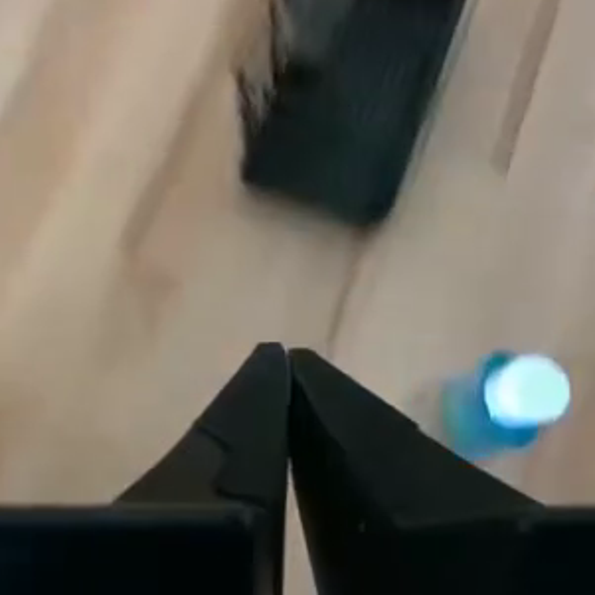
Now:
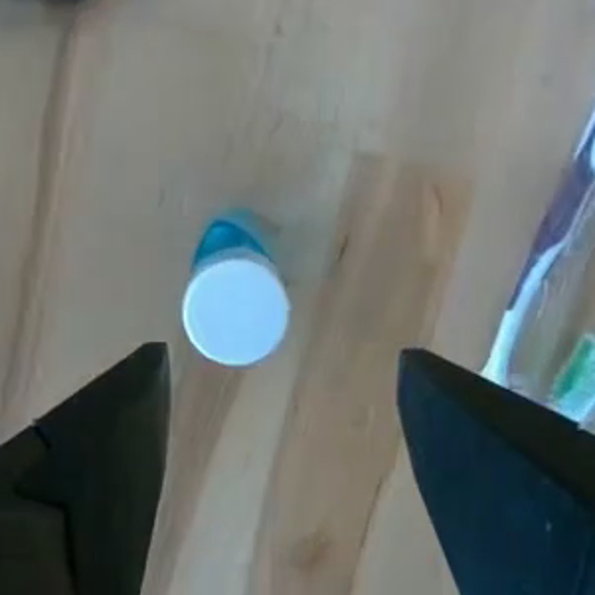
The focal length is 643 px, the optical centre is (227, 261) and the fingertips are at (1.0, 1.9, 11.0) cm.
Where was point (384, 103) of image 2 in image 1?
[567, 324]
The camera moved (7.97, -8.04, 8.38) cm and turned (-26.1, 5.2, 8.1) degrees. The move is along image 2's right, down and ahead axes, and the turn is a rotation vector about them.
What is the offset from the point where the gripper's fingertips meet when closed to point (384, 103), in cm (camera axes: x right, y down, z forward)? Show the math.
Same point in image 1: (567, 324)
Lens distortion: small
Corrected for the turn = (567, 324) rotated by (26.1, -5.2, -8.1) degrees = (502, -23)
Shift in y = -23 - 103 = -126 px
Pixels from centre = -23 - 261 = -284 px
Depth = (focal length × move down - pixels from centre × move ahead) / shift = (643 × (-8.04) - (-284) × 8.38) / (-126) = (-5169.72 - (-2379.92)) / (-126) = -2789.8 / (-126) = 22.1 cm
Right of the camera = (x - centre x) × depth / focal length = (384 - 227) × 22.1 / 643 = 5.4 cm
Down from the camera = (y - centre y) × depth / focal length = (103 - 261) × 22.1 / 643 = -5.4 cm
From the fingertips = (right, down, depth) - fingertips = (5.4, -5.4, 22.1) - (1.0, 1.9, 11.0) = (4.4, -7.3, 11.1) cm
Would closing now pinch that exact spot? no
